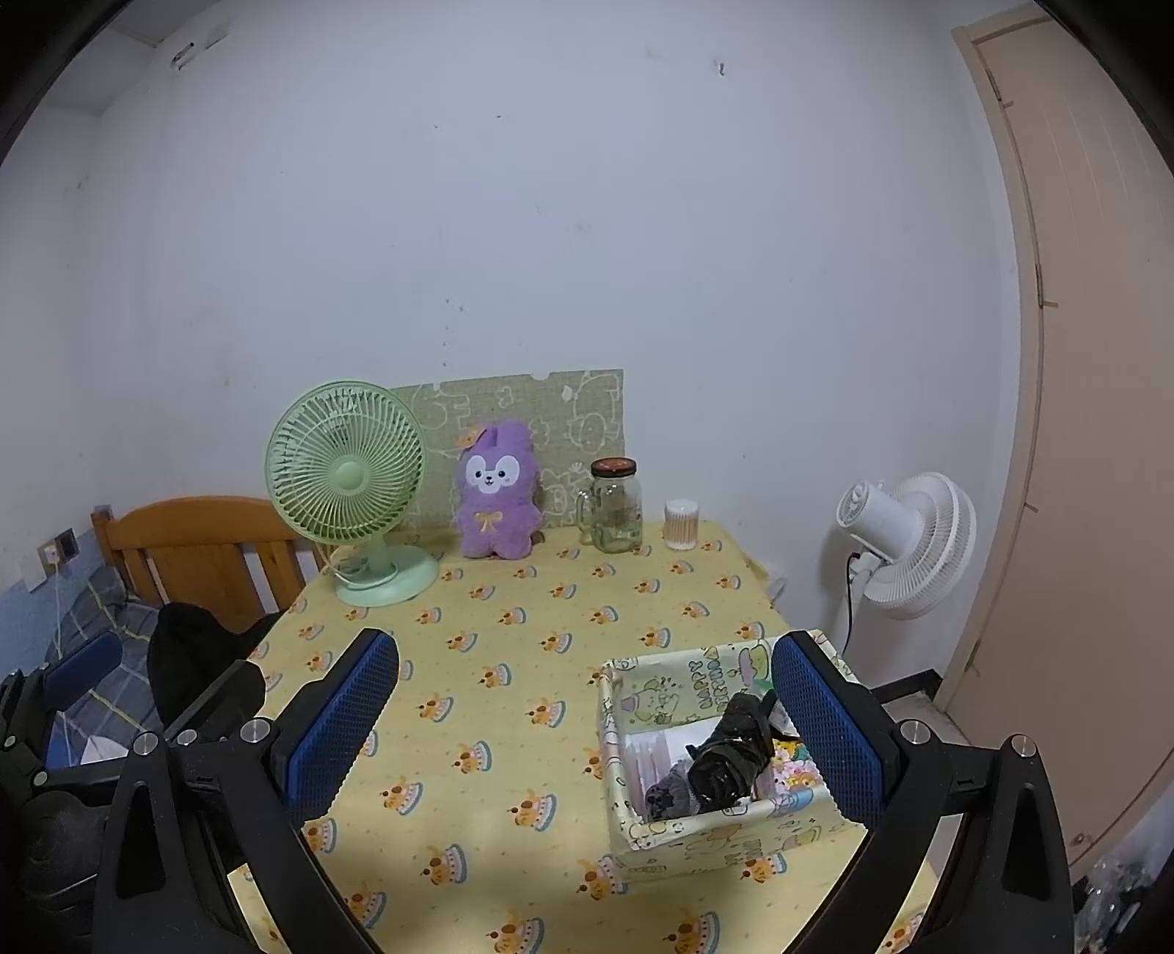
Query: If I tell someone standing where the camera is to look left of the purple plush toy to find the white floor fan near <915, 531>, is that correct advice?
Result: no
Query: Excluding the object nearer the left edge of the view, which one remains, the green desk fan near <344, 459> or the white floor fan near <915, 531>?
Result: the white floor fan
